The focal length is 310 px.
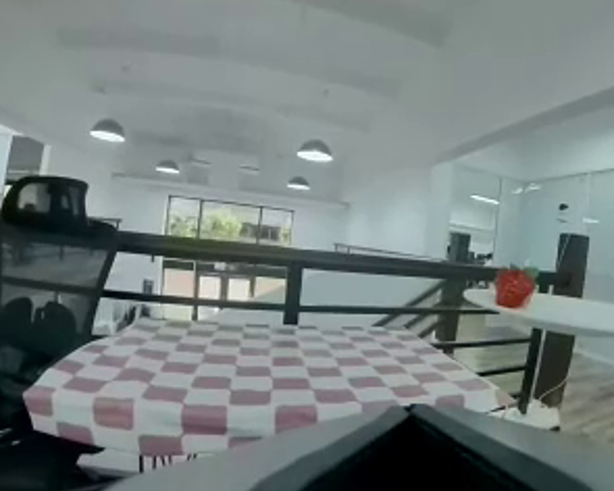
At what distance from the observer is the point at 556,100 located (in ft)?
5.62

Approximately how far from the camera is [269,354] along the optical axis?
0.93 meters

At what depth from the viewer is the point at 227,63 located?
4.80m

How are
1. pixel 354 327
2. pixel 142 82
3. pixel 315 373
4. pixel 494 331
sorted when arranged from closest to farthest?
pixel 315 373, pixel 354 327, pixel 494 331, pixel 142 82

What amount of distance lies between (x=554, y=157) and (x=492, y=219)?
1.42 m

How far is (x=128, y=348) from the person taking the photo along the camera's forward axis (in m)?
0.87

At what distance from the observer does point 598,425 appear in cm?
142.8

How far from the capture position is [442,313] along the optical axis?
4.737ft

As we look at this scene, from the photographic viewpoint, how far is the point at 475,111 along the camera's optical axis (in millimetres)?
2735

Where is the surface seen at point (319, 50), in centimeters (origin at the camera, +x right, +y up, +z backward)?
(5.8, 288.3, -435.2)

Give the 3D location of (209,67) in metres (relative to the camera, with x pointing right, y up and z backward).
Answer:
(-1.720, 2.888, -4.980)

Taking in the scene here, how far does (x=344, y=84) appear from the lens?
4.91 meters

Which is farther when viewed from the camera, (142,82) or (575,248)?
(142,82)

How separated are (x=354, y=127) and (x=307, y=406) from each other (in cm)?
608.0

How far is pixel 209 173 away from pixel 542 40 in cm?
625.0

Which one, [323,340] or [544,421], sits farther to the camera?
[544,421]

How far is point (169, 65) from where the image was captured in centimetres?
499.1

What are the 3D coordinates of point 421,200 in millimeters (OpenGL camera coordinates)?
(1617, 665, -4290)

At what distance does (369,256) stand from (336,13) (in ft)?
12.06

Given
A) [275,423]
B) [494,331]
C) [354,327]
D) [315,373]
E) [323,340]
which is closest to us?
[275,423]

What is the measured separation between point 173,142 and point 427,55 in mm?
5272

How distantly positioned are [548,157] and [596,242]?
1.60m

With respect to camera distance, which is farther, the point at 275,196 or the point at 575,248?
the point at 275,196
